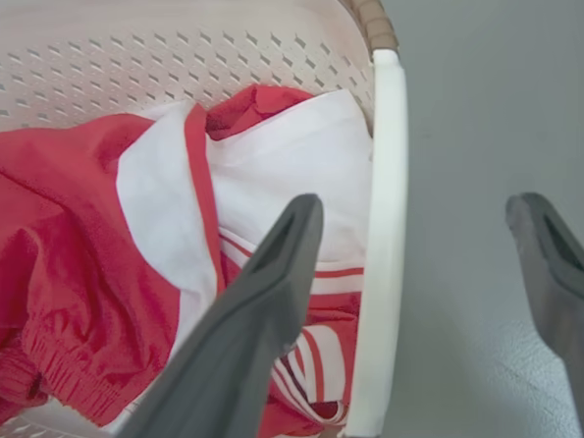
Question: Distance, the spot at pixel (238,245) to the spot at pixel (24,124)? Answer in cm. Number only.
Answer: 15.4

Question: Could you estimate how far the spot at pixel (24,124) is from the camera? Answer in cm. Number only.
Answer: 29.5

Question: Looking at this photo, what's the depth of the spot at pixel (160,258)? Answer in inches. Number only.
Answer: 9.0

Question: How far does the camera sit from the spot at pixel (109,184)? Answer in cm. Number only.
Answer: 23.2

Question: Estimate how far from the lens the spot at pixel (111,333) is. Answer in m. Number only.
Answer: 0.239

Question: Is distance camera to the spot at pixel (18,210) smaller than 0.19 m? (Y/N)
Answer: N

